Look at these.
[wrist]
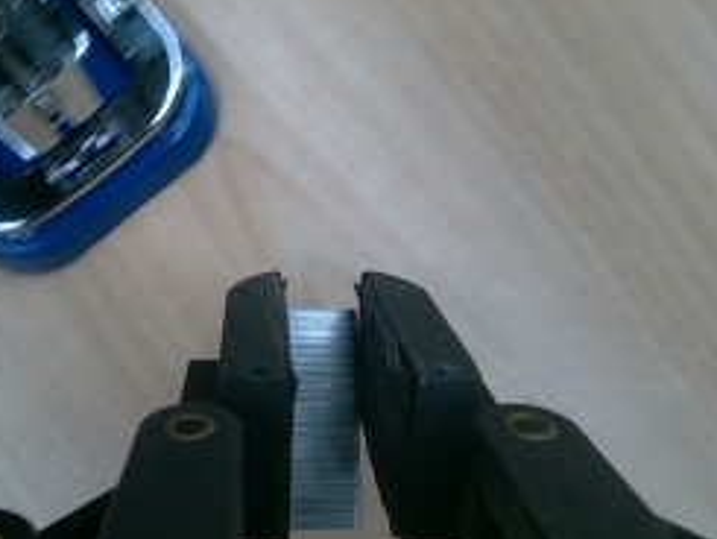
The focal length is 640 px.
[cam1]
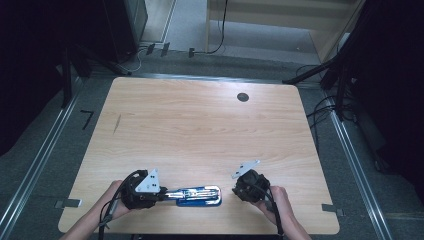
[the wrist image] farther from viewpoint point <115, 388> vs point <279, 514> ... point <115, 388>
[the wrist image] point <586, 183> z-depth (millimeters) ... 138
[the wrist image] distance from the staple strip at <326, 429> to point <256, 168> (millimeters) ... 59
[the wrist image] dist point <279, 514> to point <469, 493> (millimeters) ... 23
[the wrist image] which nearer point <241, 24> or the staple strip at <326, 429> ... staple strip at <326, 429>
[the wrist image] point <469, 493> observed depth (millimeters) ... 75
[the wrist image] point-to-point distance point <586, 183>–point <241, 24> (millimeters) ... 79
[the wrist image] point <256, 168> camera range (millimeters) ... 130
